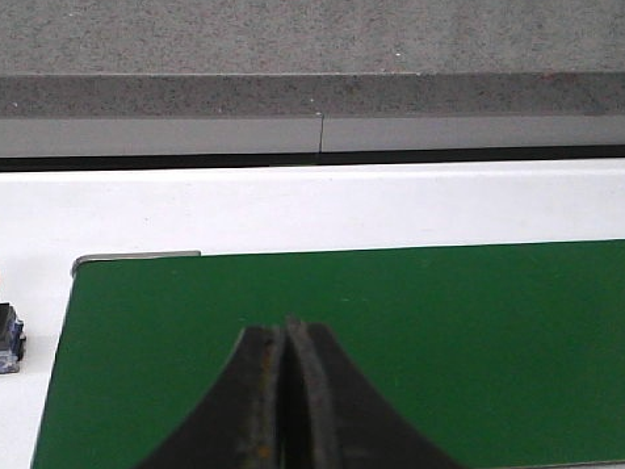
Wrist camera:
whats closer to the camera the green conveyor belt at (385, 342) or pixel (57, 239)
green conveyor belt at (385, 342)
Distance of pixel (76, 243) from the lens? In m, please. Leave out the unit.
0.505
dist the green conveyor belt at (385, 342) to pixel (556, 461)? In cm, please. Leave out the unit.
10.0
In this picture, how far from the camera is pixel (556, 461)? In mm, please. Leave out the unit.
319
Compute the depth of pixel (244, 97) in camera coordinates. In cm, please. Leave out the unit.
53.8
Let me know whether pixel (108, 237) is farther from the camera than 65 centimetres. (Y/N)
N
